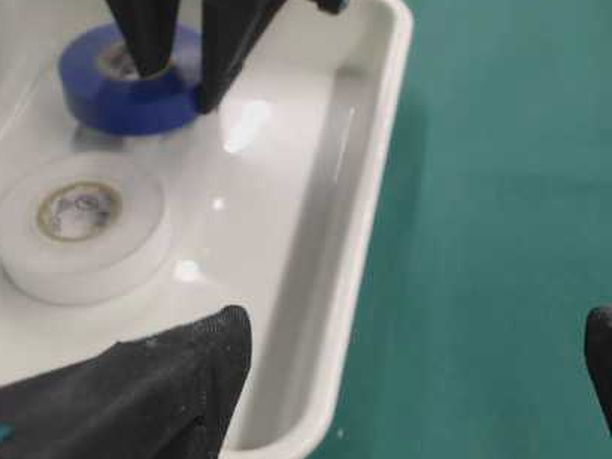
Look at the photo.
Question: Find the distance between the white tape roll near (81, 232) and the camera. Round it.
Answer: Roughly 42 centimetres from the viewpoint.

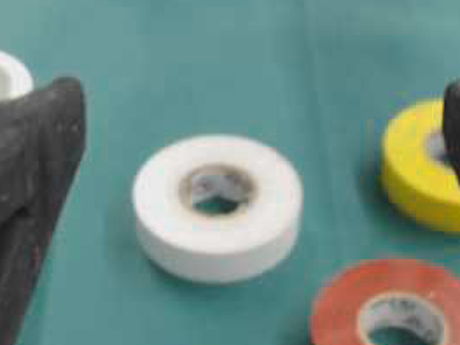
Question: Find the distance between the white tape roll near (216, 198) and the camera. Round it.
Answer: Roughly 53 centimetres from the viewpoint.

